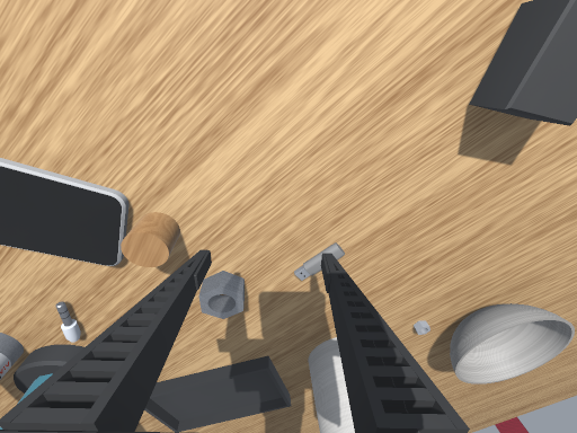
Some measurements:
What distance is the tray located at (219, 395) from the camera at?
(A) 486 millimeters
(B) 339 millimeters
B
nearer the camera? the plug located at (314, 262) or the block located at (535, 65)
(A) the plug
(B) the block
B
what depth is the nut located at (222, 302) at
(A) 234 millimeters
(B) 112 millimeters
A
From this vantage point, how far off is the cylinder located at (151, 240)?
(A) 259 millimeters
(B) 69 millimeters
(C) 167 millimeters
(D) 108 millimeters
C
From where the camera stands, is the surface at (565, 292) or the phone located at (61, 214) closer?
(A) the phone located at (61, 214)
(B) the surface at (565, 292)
A
Judging from the image, how far is the tray located at (219, 395) from the cylinder located at (151, 240)?
(A) 620 millimeters
(B) 65 millimeters
(C) 293 millimeters
(D) 138 millimeters
C
